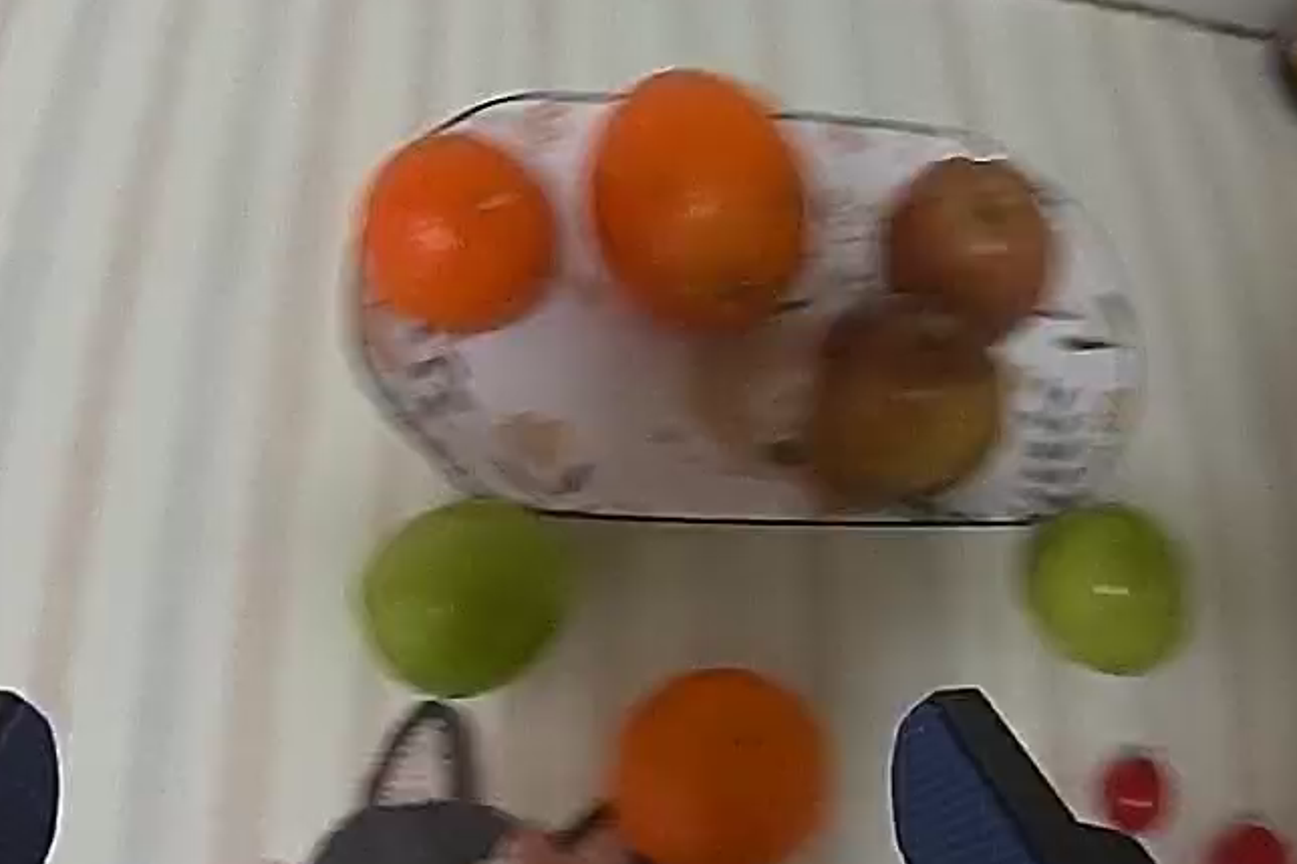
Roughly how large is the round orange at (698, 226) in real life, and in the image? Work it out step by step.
Physical span ~ 8.1 cm
Edge pixels: (698, 71), (698, 329)
Apparent span = 329 - 71 = 258 px
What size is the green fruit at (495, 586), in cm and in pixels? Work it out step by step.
Physical span ~ 5.8 cm
Edge pixels: (369, 634), (565, 560)
Apparent span = sqrt((565 - 369)**2 + (634 - 560)**2) = 210 px
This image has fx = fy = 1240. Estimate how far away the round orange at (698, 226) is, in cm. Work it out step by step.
Depth = focal length * physical span / apparent span = 1240 * 8.1 / 258 = 38.9 cm
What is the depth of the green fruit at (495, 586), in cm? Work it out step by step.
Depth = focal length * physical span / apparent span = 1240 * 5.8 / 210 = 34.2 cm
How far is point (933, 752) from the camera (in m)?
0.108
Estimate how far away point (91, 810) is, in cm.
34.3
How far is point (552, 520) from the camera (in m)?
0.392
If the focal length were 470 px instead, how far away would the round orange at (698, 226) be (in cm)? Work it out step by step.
Depth = focal length * physical span / apparent span = 470 * 8.1 / 258 = 14.8 cm
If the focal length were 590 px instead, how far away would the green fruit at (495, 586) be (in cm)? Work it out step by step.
Depth = focal length * physical span / apparent span = 590 * 5.8 / 210 = 16.3 cm
